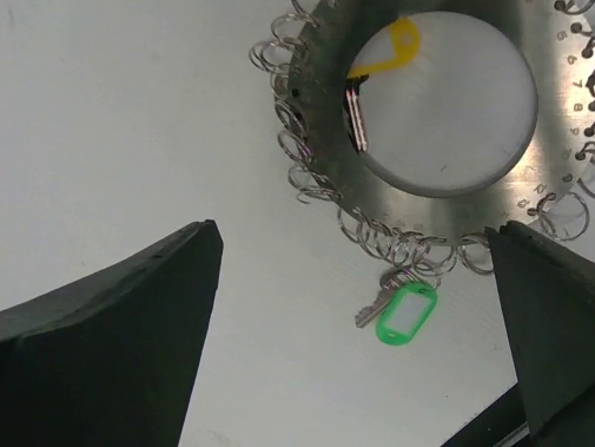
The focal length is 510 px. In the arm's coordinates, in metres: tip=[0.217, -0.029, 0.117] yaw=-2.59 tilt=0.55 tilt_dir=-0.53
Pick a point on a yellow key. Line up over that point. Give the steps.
Yellow key: at (384, 58)
Spot straight below the gripper: (417, 125)
Error right in the picture ≈ -0.017 m
Error up in the picture ≈ 0.030 m
Picture right, in the arm's axes = (cos(yaw), sin(yaw)) = (cos(-2.59), sin(-2.59)) = (-0.852, -0.524)
Picture up, in the arm's axes = (-sin(yaw), cos(yaw)) = (0.524, -0.852)
Move = error right × picture right + error up × picture up = -0.017 × (-0.852, -0.524) + 0.030 × (0.524, -0.852) = (0.030, -0.017) m
New position = tip + move = (0.217, -0.029) + (0.030, -0.017) = (0.247, -0.046) m
Distance to move = √(0.030² + (-0.017)²) = 0.034 m
Already lined up (within 0.02 m)? 0.034 ≥ 0.02, so no
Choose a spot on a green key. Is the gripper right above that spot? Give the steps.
Green key: at (404, 311)
Spot straight below the gripper: (417, 125)
Error right in the picture ≈ -0.003 m
Error up in the picture ≈ -0.111 m
Picture right, in the arm's axes = (cos(yaw), sin(yaw)) = (cos(-2.59), sin(-2.59)) = (-0.852, -0.524)
Picture up, in the arm's axes = (-sin(yaw), cos(yaw)) = (0.524, -0.852)
Move = error right × picture right + error up × picture up = -0.003 × (-0.852, -0.524) + (-0.111) × (0.524, -0.852) = (-0.056, 0.096) m
New position = tip + move = (0.217, -0.029) + (-0.056, 0.096) = (0.161, 0.067) m
Distance to move = √((-0.056)² + 0.096²) = 0.111 m
Lined up (within 0.02 m)? 0.111 ≥ 0.02, so no
